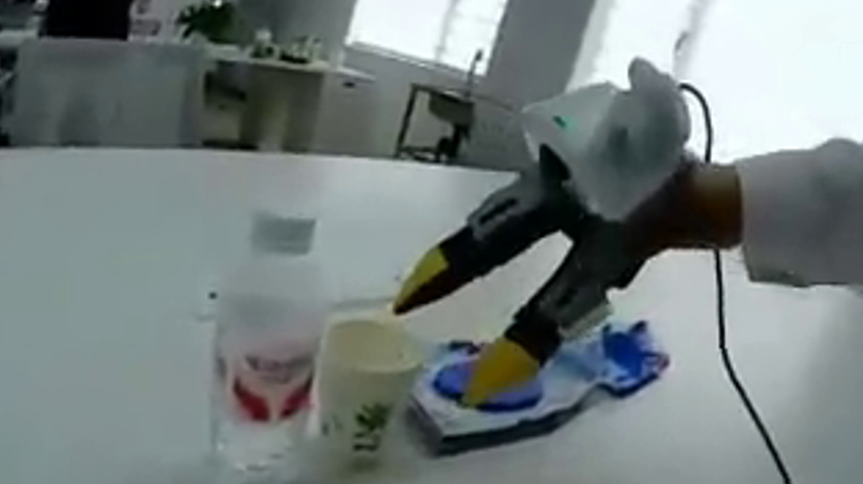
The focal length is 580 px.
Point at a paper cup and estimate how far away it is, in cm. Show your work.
Position in the image: (372, 360)
Edges: (372, 319), (372, 463)
Apparent span = 463 - 319 = 144 px
True span ~ 9.9 cm
Depth = focal length * true span / apparent span = 580 * 9.9 / 144 = 39.9 cm
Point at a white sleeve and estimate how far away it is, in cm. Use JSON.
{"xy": [845, 219], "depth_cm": 28.8}
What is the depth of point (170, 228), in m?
0.635
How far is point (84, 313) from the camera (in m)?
0.423
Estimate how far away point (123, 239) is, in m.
0.572
